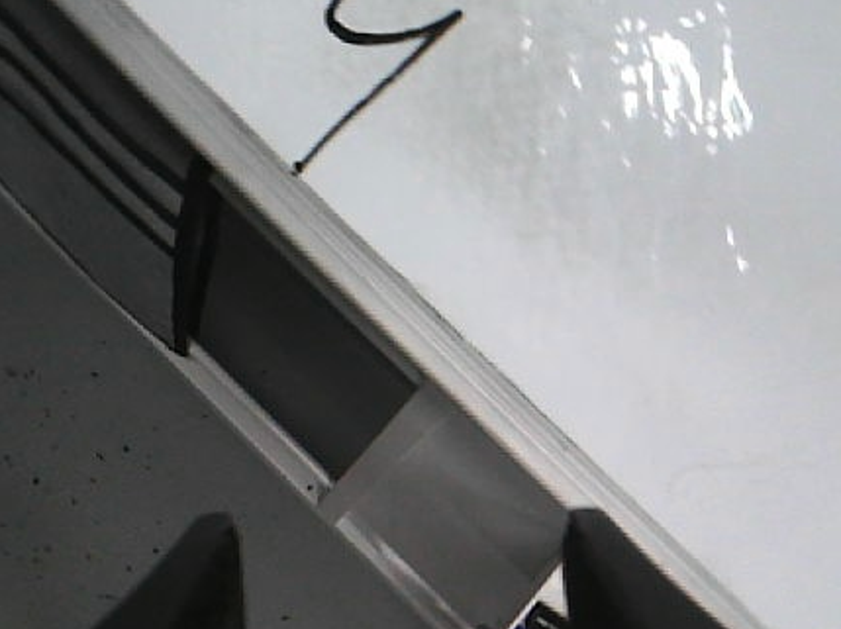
alignment offset from the gripper's centerline to the whiteboard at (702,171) (cm; positive means right and up)	9.3, 0.8
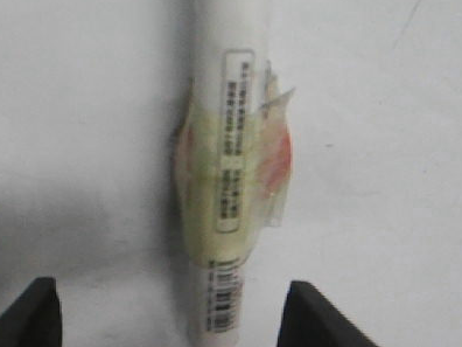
alignment offset from the gripper's centerline to the marker (cm; use signs: + is right and up)	1.4, 2.1
